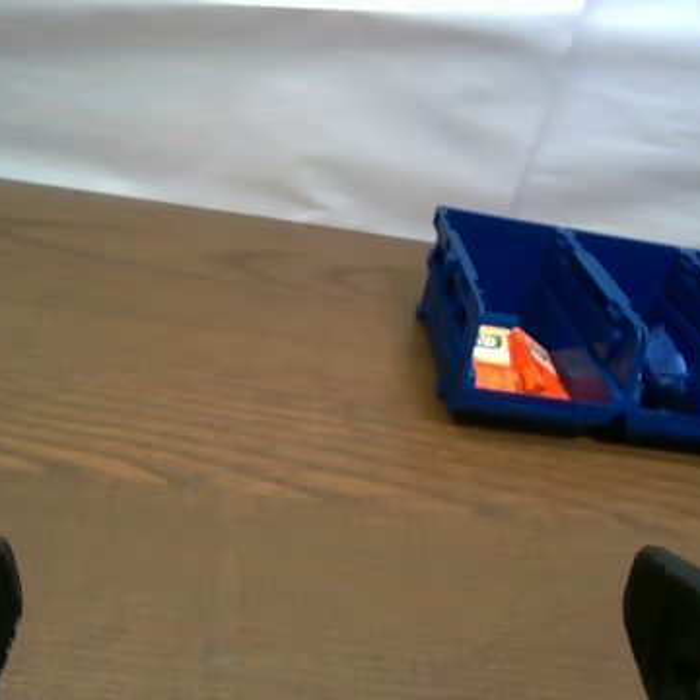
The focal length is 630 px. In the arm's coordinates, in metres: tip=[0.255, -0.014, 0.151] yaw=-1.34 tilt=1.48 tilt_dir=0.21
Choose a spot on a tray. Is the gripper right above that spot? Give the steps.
Tray: at (673, 360)
Spot straight below the gripper: below the picture
Offset right in the picture ~ 0.251 m
Offset up in the picture ~ 0.306 m
Picture right, in the arm's axes = (cos(yaw), sin(yaw)) = (cos(-1.34), sin(-1.34)) = (0.229, -0.973)
Picture up, in the arm's axes = (-sin(yaw), cos(yaw)) = (0.973, 0.229)
Move = offset right * picture right + offset up * picture up = 0.251 * (0.229, -0.973) + 0.306 * (0.973, 0.229) = (0.355, -0.174) m
New position = tip + move = (0.255, -0.014) + (0.355, -0.174) = (0.610, -0.188) m
Length of the move = sqrt(0.355**2 + (-0.174)**2) = 0.395 m
Lined up (within 0.02 m)? 0.395 >= 0.02, so no
